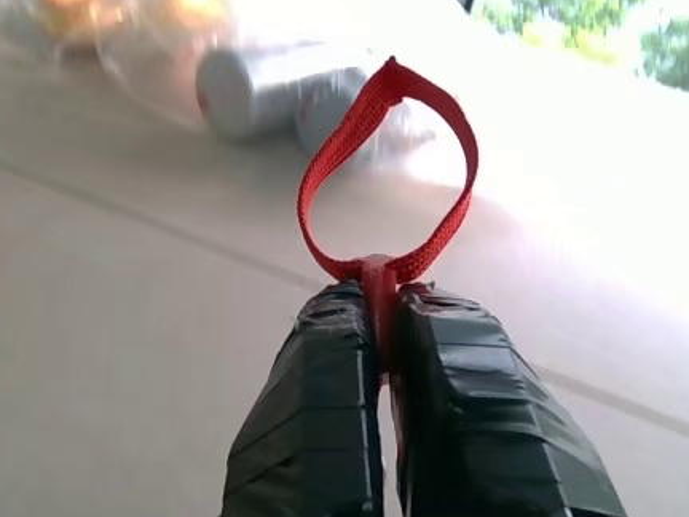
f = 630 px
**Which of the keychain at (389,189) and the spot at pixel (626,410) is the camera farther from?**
The keychain at (389,189)

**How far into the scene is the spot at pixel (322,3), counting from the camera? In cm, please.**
39.6 centimetres

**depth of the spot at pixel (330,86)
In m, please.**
0.342 metres

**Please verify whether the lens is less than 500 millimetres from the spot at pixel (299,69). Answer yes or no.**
Yes

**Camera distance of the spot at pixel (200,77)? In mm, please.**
357 millimetres

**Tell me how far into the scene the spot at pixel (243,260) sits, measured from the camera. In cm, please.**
29.2 centimetres

